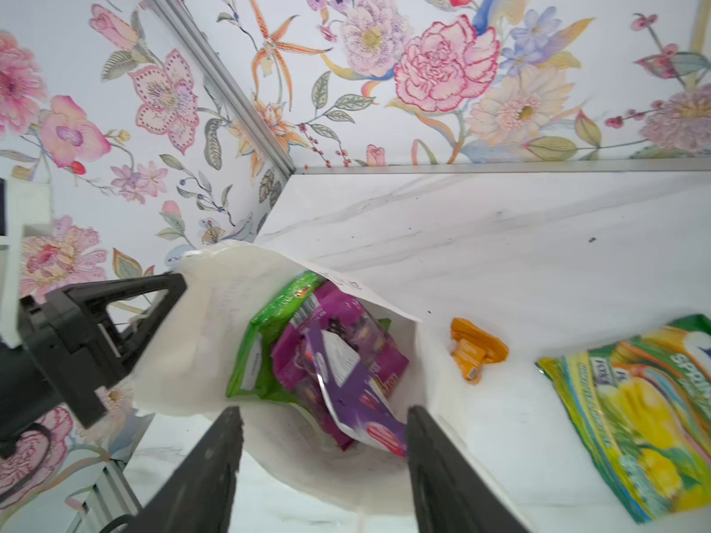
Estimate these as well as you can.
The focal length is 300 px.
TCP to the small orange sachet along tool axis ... 22.3 cm.
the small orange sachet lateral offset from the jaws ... 18.9 cm to the right.
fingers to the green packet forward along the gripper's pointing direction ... 19.1 cm.
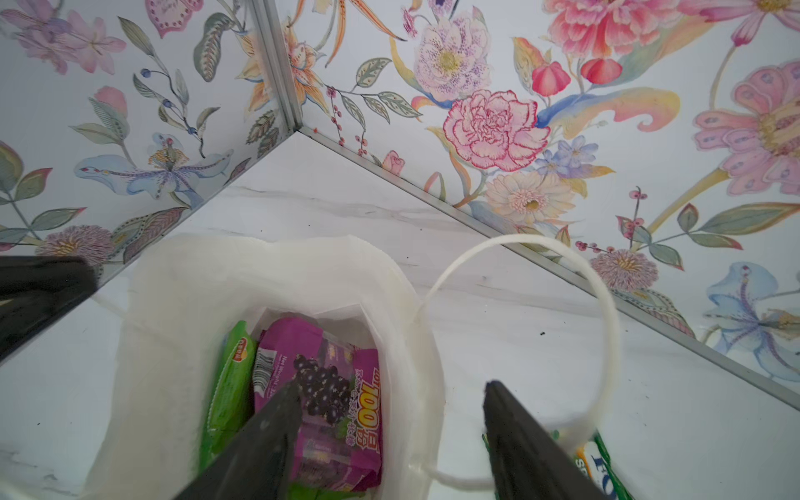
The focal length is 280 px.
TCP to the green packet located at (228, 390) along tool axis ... 10.2 cm.
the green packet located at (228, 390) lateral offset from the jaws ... 14.5 cm to the left.
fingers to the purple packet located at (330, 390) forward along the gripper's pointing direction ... 13.4 cm.
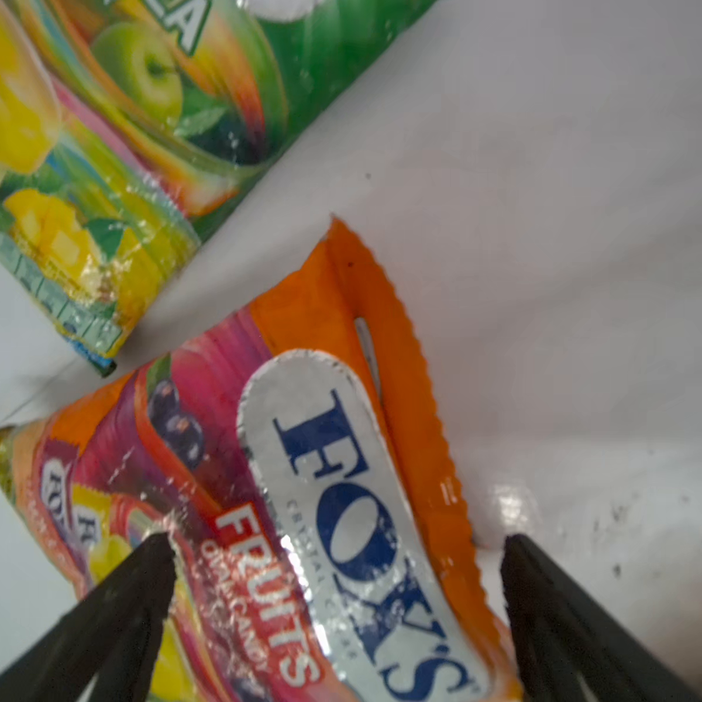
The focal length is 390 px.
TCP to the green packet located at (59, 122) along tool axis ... 4.7 cm.
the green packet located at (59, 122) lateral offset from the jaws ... 7.0 cm to the left.
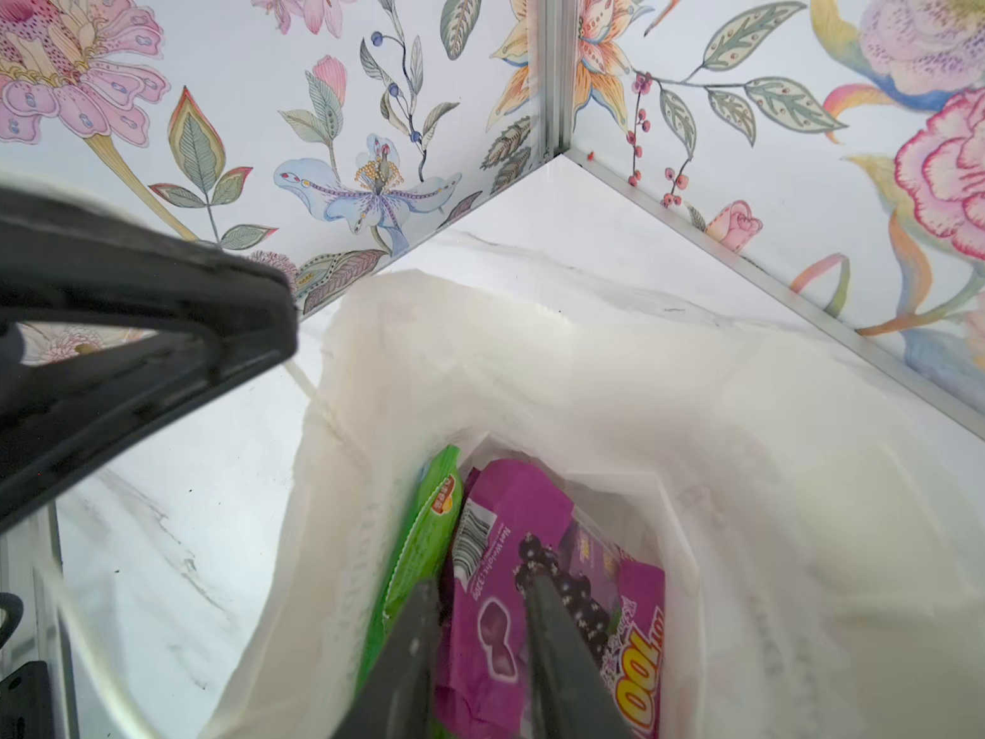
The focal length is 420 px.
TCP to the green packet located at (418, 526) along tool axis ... 10.0 cm.
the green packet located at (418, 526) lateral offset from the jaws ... 3.3 cm to the left.
